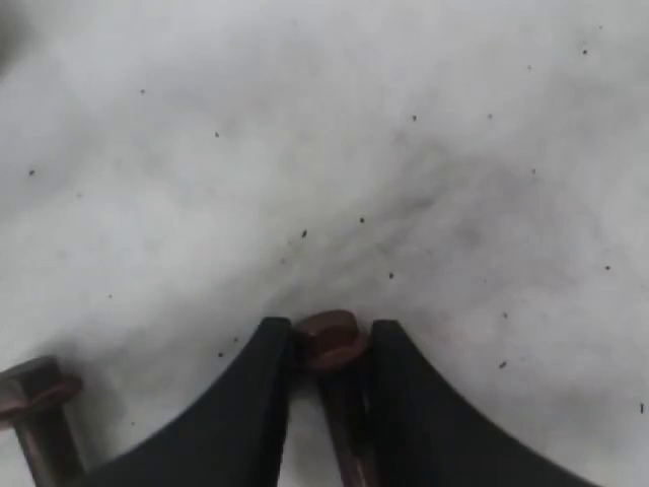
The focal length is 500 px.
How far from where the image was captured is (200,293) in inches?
4.87

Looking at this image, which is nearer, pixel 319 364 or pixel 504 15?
pixel 319 364

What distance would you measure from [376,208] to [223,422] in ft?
0.226

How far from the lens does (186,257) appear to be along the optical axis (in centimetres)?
12.3

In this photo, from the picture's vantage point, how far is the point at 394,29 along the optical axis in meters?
0.128

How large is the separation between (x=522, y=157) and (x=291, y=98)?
6.2cm

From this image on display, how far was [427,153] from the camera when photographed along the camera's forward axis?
129 millimetres

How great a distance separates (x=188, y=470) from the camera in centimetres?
6.1

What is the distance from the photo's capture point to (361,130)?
12.7 cm

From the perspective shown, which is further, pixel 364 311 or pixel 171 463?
pixel 364 311

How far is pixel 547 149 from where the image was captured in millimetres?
131

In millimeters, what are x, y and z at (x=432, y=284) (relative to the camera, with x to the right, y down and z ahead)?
(27, 16, 129)

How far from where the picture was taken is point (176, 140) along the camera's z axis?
0.405 ft

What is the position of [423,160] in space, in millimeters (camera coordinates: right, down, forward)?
(25, -16, 129)

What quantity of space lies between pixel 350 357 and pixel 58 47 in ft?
0.329

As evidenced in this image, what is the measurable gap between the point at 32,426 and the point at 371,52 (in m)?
0.118

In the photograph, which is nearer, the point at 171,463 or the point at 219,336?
the point at 171,463
